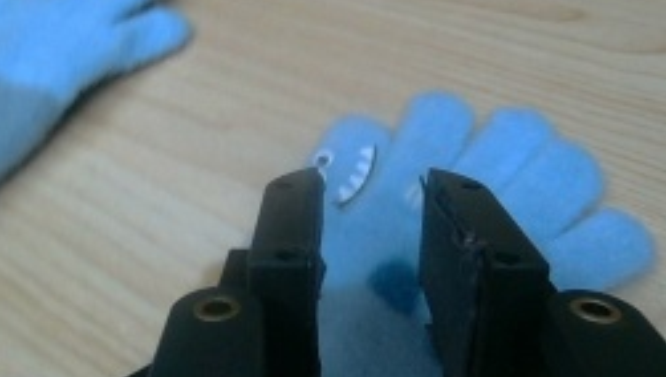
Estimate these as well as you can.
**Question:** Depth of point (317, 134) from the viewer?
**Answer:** 0.179 m

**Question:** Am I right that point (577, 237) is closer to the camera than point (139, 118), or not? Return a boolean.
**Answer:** True

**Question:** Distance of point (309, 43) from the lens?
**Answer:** 0.200 m

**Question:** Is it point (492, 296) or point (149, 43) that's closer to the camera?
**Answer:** Point (492, 296)

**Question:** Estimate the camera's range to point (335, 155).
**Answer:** 0.172 m

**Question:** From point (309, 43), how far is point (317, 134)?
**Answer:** 0.039 m

